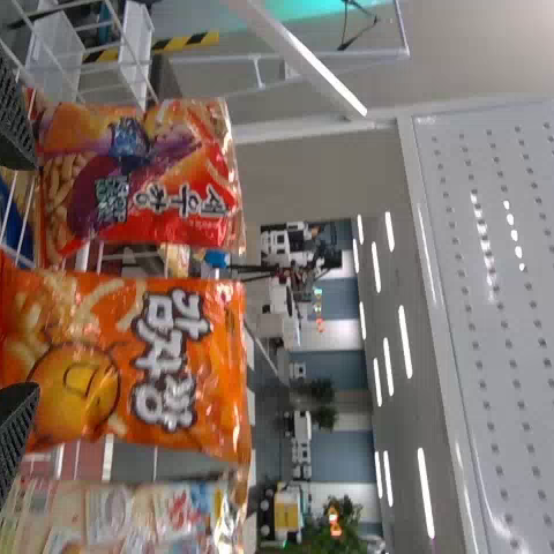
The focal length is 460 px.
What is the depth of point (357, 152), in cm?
199.6
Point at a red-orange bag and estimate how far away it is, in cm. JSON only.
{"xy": [141, 173], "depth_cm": 40.8}
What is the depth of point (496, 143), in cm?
43.2
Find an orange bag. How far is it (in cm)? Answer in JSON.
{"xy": [129, 364], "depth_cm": 34.9}
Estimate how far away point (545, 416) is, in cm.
34.5
